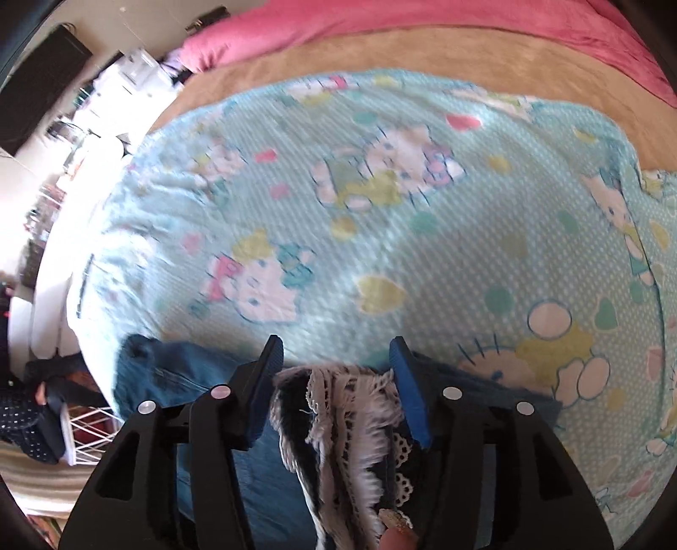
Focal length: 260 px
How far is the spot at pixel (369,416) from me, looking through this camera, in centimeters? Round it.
Approximately 10 cm
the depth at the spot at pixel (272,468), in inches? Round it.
Approximately 6 in
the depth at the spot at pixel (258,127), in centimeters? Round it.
Approximately 29 cm
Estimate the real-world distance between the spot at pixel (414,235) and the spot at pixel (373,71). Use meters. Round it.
Approximately 0.24 m
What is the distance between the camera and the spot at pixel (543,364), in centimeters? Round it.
Approximately 12 cm
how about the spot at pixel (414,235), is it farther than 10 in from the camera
No
